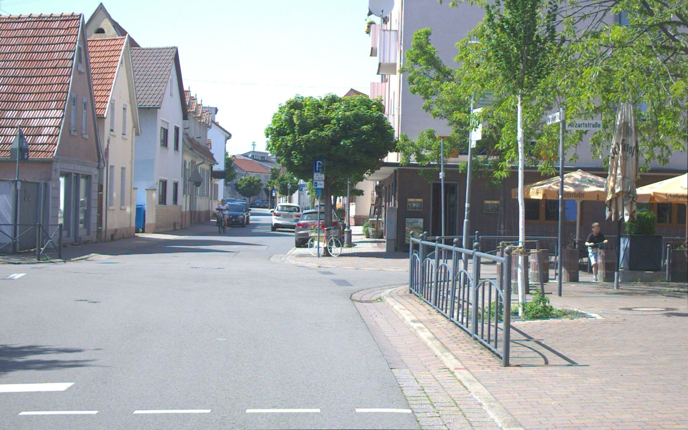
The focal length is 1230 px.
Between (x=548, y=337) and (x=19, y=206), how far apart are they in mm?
22962

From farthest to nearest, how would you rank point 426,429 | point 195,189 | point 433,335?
1. point 195,189
2. point 433,335
3. point 426,429

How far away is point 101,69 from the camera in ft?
138

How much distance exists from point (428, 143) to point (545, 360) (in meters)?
24.3

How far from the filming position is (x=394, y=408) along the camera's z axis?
873 cm

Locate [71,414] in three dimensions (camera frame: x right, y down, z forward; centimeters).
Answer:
(-186, 140, 846)

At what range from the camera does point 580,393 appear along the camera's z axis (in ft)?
30.5

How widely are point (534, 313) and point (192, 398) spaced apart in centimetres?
696

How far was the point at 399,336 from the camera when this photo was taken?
14.4 metres

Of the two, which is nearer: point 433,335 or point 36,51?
point 433,335

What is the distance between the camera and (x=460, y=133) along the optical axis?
40406 millimetres

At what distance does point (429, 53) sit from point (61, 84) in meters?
12.2

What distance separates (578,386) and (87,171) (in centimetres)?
3268

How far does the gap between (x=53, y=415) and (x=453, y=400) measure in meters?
2.90

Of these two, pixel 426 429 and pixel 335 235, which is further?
pixel 335 235

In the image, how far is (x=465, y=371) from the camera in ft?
35.0

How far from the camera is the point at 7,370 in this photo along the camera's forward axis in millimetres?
11139

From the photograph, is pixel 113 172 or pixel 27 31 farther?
pixel 113 172

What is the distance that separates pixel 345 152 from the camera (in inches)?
1468

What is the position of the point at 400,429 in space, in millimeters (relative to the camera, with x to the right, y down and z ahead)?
(379, 1404, 7923)

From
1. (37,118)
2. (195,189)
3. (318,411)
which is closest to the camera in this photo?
(318,411)

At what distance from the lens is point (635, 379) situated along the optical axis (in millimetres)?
10098

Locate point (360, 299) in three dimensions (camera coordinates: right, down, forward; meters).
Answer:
(0.31, 1.48, 20.52)
